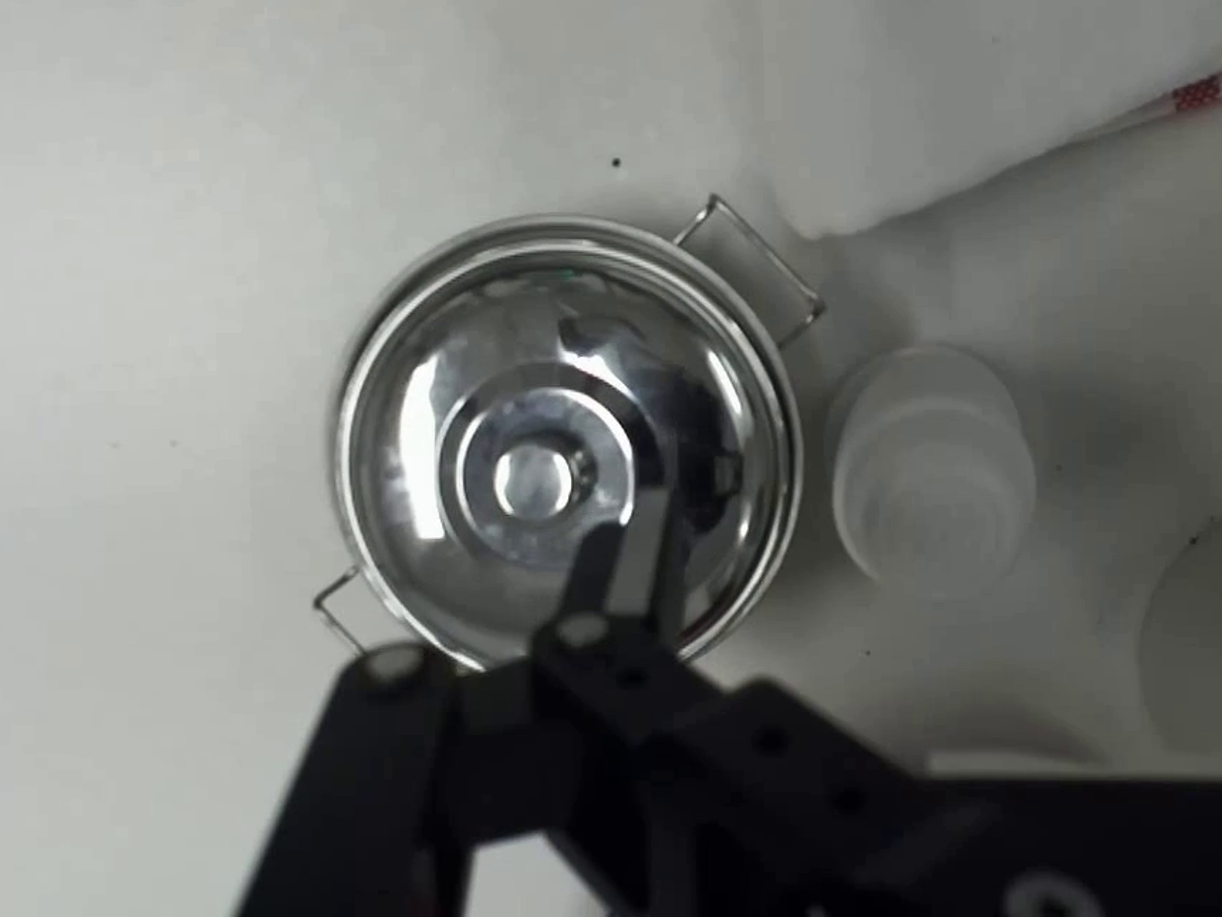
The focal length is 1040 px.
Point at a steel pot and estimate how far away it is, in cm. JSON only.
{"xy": [566, 353], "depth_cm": 20.9}
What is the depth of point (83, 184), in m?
0.25
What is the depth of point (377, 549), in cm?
22.3
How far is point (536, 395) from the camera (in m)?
0.21
